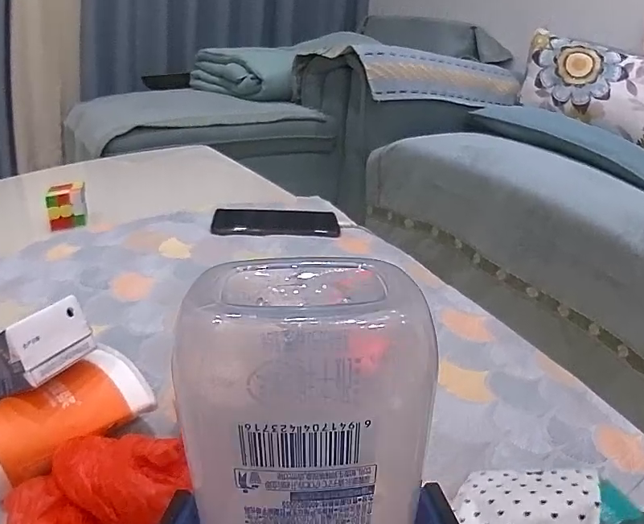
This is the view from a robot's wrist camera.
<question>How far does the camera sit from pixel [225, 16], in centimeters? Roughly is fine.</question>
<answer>217</answer>
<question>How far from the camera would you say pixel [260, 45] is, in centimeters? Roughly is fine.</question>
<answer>233</answer>
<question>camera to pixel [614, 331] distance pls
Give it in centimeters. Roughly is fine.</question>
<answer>84</answer>
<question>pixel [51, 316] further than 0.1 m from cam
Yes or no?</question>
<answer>Yes</answer>
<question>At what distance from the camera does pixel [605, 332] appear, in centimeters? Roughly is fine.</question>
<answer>86</answer>
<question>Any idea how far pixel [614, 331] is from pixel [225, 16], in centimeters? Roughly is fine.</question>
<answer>213</answer>
